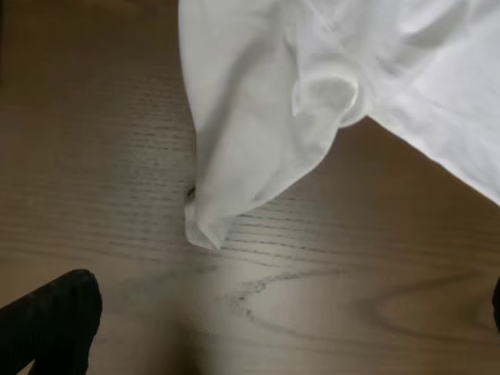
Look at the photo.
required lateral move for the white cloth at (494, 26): right
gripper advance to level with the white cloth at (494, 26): 225 millimeters
